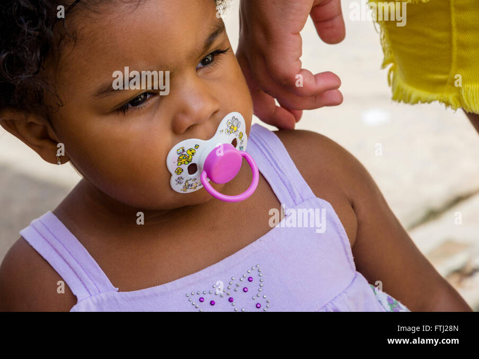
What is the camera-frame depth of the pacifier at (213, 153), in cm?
60.3
